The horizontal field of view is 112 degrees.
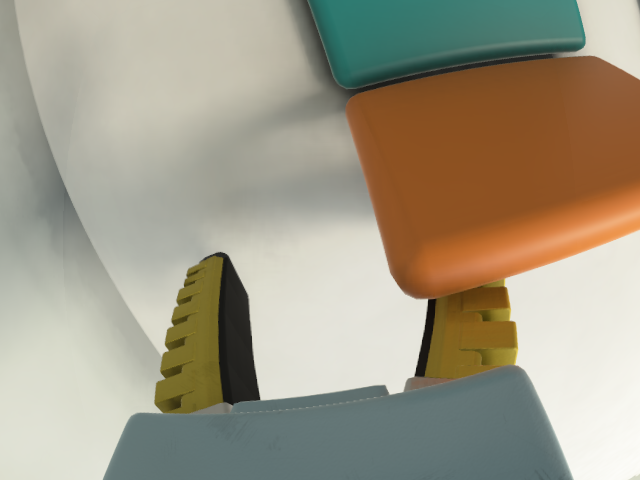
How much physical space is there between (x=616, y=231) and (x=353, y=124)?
9.0cm

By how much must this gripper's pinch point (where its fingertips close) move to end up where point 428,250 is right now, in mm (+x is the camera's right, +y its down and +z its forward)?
(16, -5, -79)

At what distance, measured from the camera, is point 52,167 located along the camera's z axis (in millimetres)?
210

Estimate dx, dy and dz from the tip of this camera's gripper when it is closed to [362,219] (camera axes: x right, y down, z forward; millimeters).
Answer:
(17, -18, 33)

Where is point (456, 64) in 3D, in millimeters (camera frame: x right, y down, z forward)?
(62, -79, 125)

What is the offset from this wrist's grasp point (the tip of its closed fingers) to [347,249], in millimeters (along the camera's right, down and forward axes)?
(10, -2, 41)

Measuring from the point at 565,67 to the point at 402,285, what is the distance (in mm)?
126

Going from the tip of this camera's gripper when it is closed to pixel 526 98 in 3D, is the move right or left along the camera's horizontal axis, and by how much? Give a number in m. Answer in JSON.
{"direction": "right", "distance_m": 0.064}

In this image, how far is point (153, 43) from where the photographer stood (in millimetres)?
136

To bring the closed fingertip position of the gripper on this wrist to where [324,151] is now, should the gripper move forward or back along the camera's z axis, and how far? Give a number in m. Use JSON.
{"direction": "forward", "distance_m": 0.019}

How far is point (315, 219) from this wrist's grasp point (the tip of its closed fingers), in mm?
40

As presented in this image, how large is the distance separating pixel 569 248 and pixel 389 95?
0.09 meters

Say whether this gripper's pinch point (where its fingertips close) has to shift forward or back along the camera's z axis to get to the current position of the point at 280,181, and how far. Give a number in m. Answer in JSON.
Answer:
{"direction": "forward", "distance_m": 0.027}

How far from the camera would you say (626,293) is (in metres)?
0.19

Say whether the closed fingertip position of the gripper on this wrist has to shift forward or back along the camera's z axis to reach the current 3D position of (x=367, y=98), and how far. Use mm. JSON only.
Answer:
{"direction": "back", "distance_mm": 23}

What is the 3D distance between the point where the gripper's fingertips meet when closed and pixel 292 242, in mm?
47

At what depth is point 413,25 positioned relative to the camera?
0.376 feet

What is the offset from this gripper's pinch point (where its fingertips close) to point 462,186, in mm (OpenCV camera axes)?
(27, -19, -71)

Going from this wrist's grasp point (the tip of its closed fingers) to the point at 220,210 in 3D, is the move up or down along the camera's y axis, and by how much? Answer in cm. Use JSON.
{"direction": "up", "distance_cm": 2.4}

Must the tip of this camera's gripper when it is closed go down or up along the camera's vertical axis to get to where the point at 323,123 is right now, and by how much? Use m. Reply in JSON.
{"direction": "up", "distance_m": 0.064}
